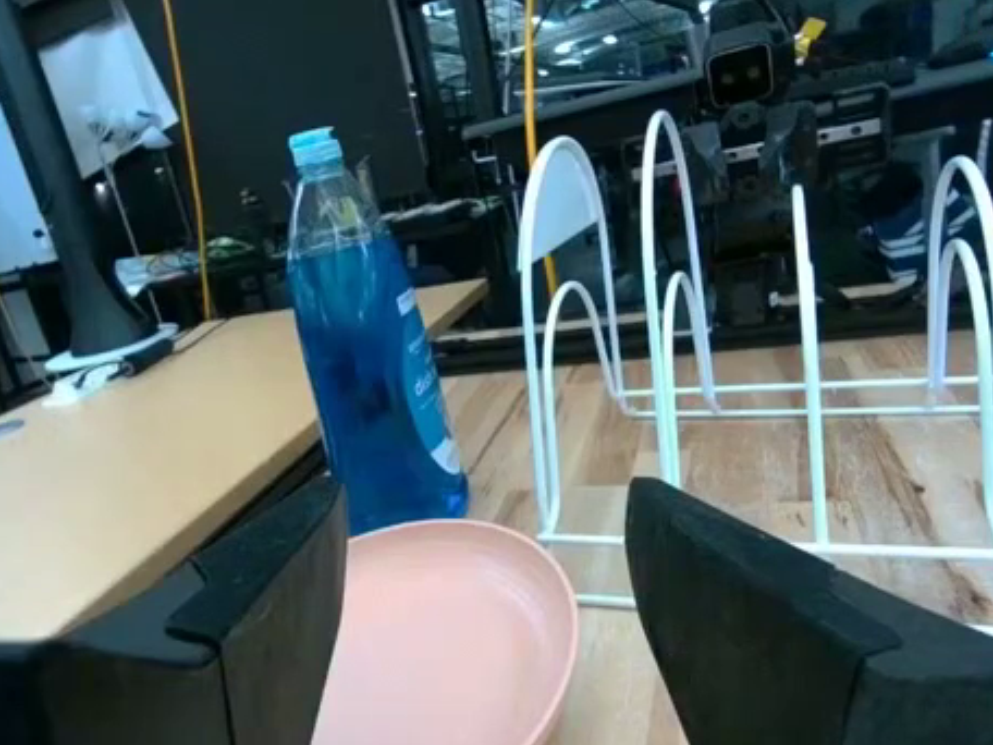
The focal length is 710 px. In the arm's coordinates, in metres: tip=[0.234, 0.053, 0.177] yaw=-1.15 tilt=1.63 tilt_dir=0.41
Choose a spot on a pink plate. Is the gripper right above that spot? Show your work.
Pink plate: at (440, 630)
Where the gripper would land: below the picture
Error right in the picture ≈ -0.036 m
Error up in the picture ≈ 0.228 m
Picture right, in the arm's axes = (cos(yaw), sin(yaw)) = (cos(-1.15), sin(-1.15)) = (0.408, -0.913)
Picture up, in the arm's axes = (-sin(yaw), cos(yaw)) = (0.913, 0.408)
Move = error right × picture right + error up × picture up = -0.036 × (0.408, -0.913) + 0.228 × (0.913, 0.408) = (0.193, 0.126) m
New position = tip + move = (0.234, 0.053) + (0.193, 0.126) = (0.427, 0.179) m
Distance to move = √(0.193² + 0.126²) = 0.230 m
Lined up (within 0.02 m)? 0.230 ≥ 0.02, so no
